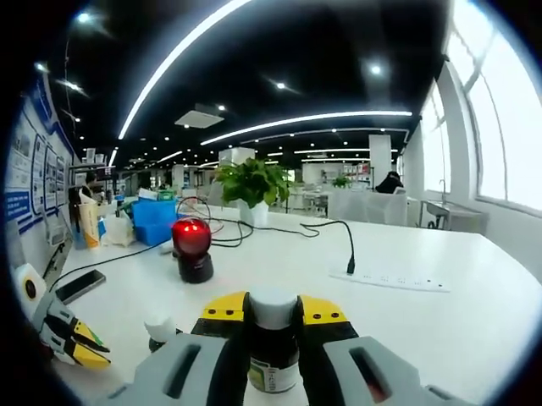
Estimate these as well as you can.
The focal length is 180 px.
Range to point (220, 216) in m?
1.073 metres
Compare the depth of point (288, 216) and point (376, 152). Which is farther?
point (376, 152)
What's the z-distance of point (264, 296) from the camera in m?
0.092 metres
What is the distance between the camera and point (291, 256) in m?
0.484 metres
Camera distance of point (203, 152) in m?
5.085 metres
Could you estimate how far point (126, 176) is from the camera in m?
4.718 metres
